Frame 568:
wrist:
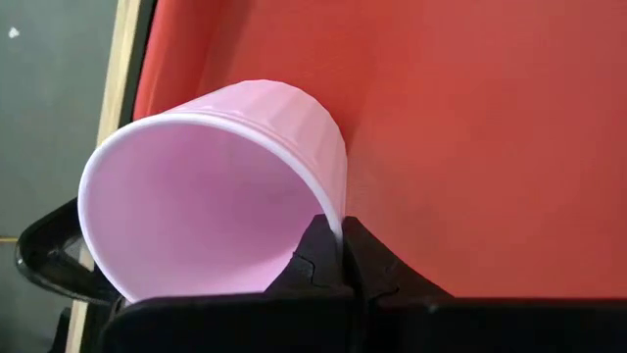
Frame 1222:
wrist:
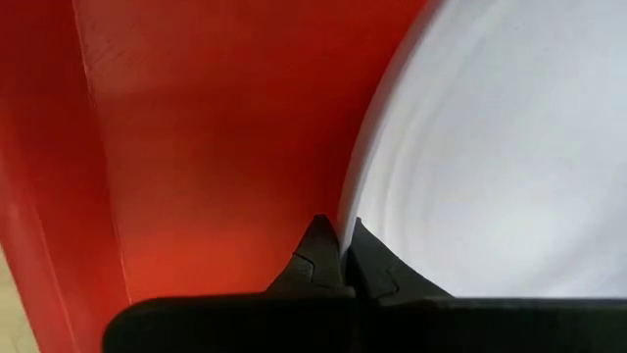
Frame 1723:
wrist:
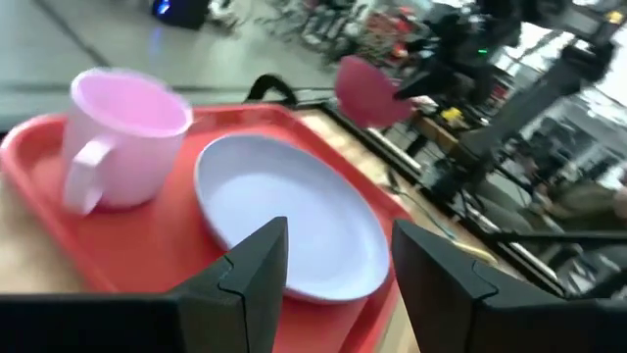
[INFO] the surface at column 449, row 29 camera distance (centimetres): 44.6
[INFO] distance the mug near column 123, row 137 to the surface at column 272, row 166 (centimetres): 24.5
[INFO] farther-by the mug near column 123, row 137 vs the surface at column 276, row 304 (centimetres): 14.0
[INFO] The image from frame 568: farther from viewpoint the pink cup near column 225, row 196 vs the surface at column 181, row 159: pink cup near column 225, row 196
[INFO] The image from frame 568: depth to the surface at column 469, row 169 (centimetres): 17.7
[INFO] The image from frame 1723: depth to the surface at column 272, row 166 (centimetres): 46.1
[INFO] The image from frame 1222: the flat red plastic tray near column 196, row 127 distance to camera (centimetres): 10.9
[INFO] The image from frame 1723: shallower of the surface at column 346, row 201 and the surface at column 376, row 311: surface at column 376, row 311
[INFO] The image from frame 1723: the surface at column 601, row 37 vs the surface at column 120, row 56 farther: surface at column 120, row 56
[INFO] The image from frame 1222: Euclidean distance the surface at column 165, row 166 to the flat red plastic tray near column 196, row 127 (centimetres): 1.8
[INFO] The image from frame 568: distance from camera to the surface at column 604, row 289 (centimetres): 19.0
